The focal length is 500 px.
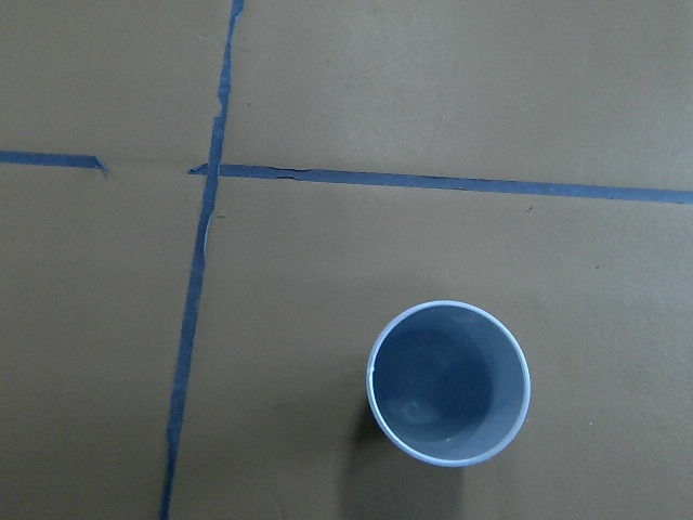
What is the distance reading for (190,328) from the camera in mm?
349

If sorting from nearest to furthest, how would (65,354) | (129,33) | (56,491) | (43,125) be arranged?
(56,491)
(65,354)
(43,125)
(129,33)

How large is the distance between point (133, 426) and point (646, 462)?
343 mm

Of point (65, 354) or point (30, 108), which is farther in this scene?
point (30, 108)

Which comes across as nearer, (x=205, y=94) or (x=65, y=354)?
(x=65, y=354)

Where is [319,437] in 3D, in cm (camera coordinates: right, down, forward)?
(-1.8, 11.9, 33.2)

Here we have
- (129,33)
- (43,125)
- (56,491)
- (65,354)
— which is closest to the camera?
(56,491)

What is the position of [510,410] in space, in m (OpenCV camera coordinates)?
(0.082, 0.076, 0.251)

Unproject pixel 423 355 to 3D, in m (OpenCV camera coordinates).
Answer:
(0.051, 0.065, 0.336)

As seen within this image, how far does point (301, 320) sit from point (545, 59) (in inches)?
11.62

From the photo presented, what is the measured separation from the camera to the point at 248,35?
0.416m

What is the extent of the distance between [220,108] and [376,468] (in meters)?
0.291

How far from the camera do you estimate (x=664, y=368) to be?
0.352m

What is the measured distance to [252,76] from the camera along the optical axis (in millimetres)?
405

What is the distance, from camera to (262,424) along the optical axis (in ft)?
1.094

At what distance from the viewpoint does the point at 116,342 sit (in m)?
0.345

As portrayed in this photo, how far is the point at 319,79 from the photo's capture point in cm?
40.6

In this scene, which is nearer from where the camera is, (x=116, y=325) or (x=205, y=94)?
(x=116, y=325)

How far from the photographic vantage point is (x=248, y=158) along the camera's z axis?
386 millimetres

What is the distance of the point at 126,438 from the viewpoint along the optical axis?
1.078 feet

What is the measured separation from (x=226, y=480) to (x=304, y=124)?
0.263 meters

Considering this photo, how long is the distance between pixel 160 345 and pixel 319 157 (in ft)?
0.590

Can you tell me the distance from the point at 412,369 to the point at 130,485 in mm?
196
